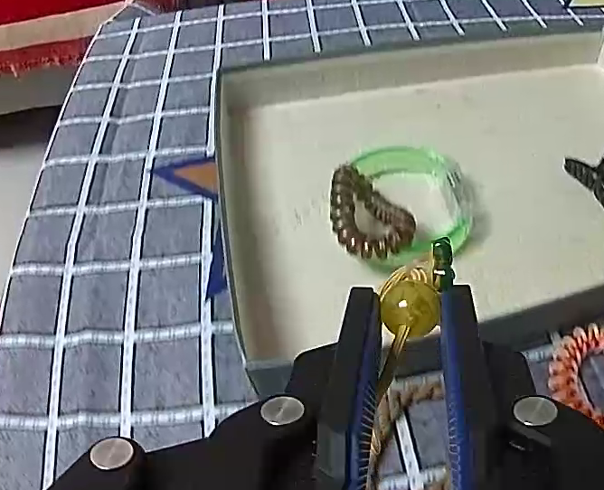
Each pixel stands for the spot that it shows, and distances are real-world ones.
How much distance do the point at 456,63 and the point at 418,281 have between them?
276 mm

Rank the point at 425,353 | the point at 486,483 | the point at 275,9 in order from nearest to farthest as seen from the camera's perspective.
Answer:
the point at 486,483, the point at 425,353, the point at 275,9

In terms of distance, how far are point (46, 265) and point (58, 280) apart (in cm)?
1.4

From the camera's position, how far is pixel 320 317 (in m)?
0.257

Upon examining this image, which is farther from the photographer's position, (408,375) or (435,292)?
(408,375)

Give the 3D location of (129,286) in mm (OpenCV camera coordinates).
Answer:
(-89, 23, 279)

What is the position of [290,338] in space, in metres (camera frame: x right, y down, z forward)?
(-0.006, 0.042, 0.252)

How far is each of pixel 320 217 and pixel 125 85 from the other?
0.205 meters

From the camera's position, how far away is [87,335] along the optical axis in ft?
0.855

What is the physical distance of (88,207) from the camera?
314mm

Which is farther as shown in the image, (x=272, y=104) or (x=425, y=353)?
(x=272, y=104)

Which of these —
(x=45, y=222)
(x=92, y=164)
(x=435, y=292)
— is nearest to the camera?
(x=435, y=292)

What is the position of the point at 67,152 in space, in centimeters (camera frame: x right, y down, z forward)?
(-15.8, -5.5, 34.6)

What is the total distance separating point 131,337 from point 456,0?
388 millimetres

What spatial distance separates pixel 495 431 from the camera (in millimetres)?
77

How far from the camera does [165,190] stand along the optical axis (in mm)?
321

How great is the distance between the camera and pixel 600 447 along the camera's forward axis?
0.068 meters

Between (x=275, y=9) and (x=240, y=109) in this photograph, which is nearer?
(x=240, y=109)

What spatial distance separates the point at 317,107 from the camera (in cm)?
35.8

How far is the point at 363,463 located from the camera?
81mm

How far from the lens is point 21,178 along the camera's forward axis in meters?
1.152

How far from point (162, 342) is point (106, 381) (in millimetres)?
34

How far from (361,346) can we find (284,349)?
150 millimetres
